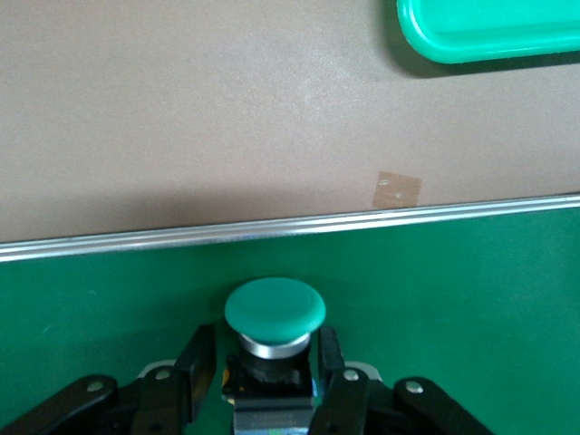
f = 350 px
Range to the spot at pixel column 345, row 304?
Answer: approximately 16.1 centimeters
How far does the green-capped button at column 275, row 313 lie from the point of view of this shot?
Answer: approximately 13.5 centimeters
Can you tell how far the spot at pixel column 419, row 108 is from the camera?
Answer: approximately 21.5 centimeters
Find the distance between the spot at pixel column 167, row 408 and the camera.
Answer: approximately 9.5 centimeters
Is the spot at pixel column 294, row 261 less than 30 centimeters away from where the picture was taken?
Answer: yep
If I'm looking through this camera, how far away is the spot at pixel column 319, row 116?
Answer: approximately 21.0 centimeters
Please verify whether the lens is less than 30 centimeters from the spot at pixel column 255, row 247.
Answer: yep
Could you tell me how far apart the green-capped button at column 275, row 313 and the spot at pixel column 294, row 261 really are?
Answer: approximately 2.7 centimeters
